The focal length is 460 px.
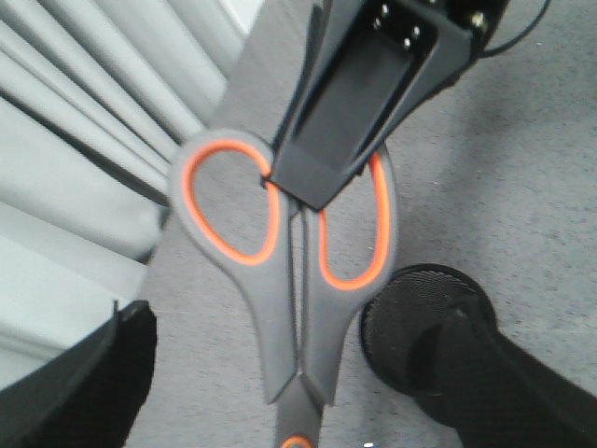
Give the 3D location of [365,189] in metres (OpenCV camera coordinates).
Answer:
(0.076, -0.018, 0.527)

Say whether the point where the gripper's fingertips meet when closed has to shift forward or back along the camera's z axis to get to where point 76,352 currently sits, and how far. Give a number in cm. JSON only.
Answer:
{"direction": "back", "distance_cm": 2.9}

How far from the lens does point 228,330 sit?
0.50 m

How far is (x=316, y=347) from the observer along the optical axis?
0.16 meters

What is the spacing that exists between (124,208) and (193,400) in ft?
0.97

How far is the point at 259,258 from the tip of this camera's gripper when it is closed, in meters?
0.05

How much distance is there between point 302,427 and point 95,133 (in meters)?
0.53

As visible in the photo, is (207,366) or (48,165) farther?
(48,165)

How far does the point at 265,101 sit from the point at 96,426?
67.8cm

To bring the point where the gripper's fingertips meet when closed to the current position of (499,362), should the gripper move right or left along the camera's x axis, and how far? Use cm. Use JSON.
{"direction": "right", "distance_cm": 3.8}

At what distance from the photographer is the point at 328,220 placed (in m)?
0.52

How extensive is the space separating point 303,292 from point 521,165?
14.46 inches

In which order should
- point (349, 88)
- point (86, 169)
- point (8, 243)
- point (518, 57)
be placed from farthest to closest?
point (86, 169)
point (518, 57)
point (8, 243)
point (349, 88)

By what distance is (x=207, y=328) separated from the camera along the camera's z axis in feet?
1.68

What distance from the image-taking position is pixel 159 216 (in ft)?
2.30

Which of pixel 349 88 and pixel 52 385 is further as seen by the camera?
pixel 349 88

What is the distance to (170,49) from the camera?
28.58 inches

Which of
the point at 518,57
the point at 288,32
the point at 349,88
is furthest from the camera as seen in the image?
the point at 288,32

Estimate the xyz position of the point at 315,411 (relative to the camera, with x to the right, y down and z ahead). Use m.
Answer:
(0.006, 0.071, 0.159)

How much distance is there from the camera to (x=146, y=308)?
0.355 feet

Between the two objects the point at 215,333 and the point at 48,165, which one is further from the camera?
the point at 48,165

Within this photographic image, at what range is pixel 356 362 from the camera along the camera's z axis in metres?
0.41

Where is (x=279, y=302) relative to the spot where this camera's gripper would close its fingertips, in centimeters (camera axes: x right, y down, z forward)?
(-0.7, 0.2, 4.7)

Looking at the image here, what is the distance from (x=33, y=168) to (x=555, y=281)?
0.55 m

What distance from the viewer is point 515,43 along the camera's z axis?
540 millimetres

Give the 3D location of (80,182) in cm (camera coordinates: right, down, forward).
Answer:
(-27.7, -2.9, 58.7)

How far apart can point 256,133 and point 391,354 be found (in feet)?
1.45
